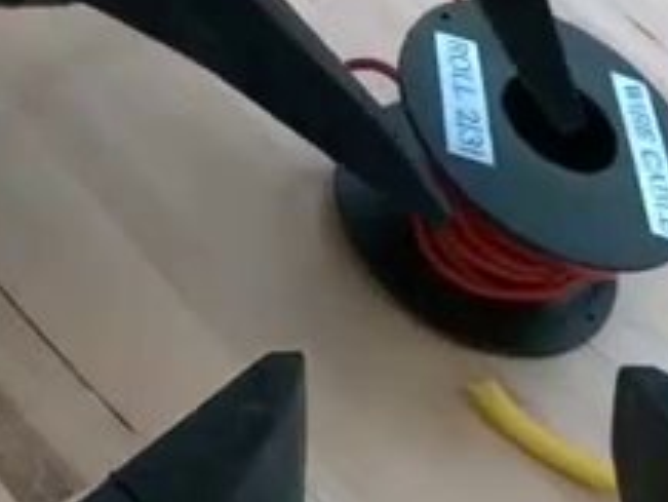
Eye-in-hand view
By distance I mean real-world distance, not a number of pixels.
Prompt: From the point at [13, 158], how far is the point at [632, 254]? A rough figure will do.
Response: approx. 11 cm

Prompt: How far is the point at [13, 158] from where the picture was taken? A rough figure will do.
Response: approx. 19 cm

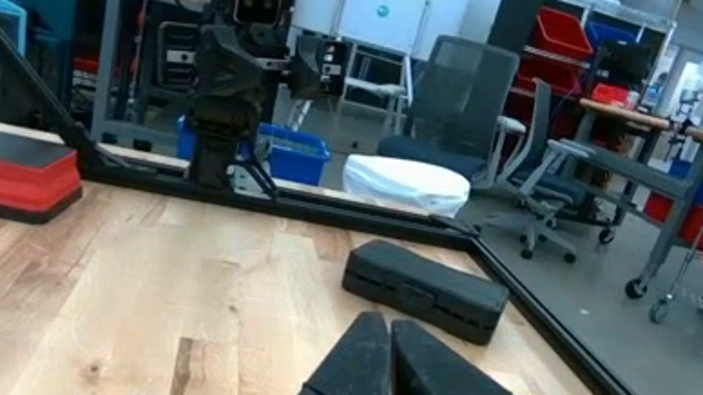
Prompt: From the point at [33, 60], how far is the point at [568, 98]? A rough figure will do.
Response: approx. 327 cm

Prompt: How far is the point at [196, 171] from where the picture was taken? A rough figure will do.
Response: approx. 74 cm

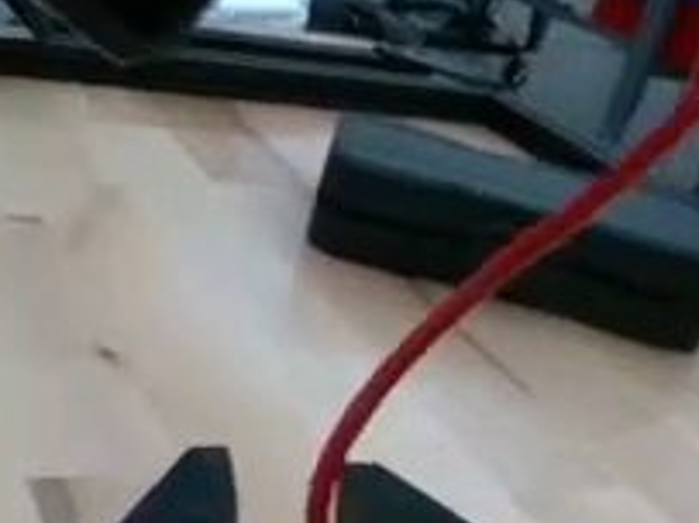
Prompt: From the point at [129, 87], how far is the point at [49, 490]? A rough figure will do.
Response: approx. 36 cm

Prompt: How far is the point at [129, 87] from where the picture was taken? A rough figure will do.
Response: approx. 58 cm

